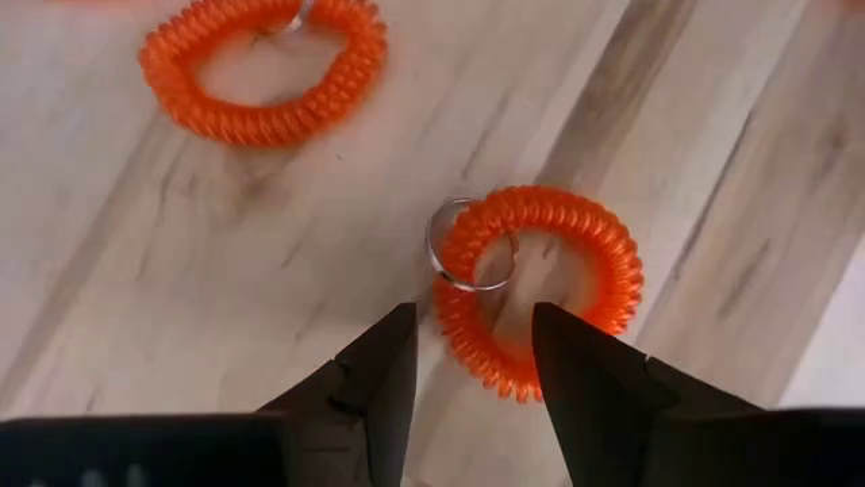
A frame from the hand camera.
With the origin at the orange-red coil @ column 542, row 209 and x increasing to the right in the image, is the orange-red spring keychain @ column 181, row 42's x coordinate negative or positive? negative
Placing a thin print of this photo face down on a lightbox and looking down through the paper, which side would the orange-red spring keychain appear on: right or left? right
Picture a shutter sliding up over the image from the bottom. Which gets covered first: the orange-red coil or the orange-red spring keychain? the orange-red coil
